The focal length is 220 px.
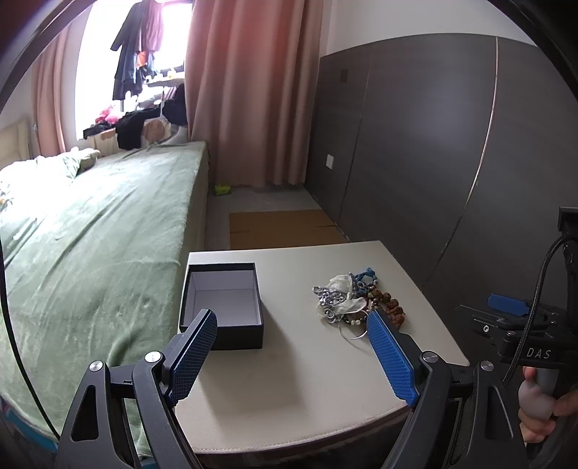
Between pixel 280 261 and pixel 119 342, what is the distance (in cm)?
31.6

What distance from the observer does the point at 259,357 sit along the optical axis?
263mm

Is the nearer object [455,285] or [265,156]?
[455,285]

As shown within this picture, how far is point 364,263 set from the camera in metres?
0.437

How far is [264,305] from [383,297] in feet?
0.657

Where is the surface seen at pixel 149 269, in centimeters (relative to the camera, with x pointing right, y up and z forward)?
(-26.7, -3.5, 35.9)

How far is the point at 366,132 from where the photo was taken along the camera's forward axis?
963 millimetres

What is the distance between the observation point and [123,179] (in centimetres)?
73.9

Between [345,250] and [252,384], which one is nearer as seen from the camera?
[252,384]

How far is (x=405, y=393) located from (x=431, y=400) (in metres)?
0.016

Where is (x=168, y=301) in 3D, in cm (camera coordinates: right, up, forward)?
(-19.8, -8.2, 31.6)

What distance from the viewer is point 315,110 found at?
1.448 metres

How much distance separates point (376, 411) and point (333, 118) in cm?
147.6

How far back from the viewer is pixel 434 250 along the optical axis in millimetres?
676

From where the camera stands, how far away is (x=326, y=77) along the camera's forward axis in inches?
47.08

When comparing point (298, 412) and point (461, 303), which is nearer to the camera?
point (298, 412)

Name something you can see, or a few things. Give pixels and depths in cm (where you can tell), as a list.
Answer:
- dark panelled wall (434, 144): 59.9 cm
- green cover (90, 231)

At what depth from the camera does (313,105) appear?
56.73 inches
